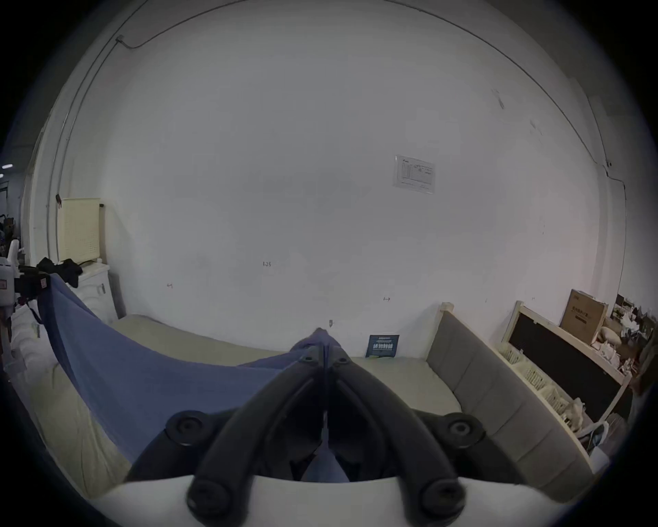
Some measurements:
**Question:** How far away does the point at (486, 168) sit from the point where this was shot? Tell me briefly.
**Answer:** Roughly 81 centimetres from the viewpoint.

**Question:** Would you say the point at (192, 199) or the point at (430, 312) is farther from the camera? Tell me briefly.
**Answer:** Looks like the point at (430, 312).

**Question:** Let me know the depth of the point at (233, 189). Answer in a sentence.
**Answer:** The depth is 81 centimetres.

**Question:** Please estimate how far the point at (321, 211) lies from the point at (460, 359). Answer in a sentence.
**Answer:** The distance is about 92 centimetres.

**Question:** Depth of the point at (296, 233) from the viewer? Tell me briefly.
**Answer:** Roughly 87 centimetres.

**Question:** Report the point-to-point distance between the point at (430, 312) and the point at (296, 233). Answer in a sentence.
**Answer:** My estimate is 83 centimetres.

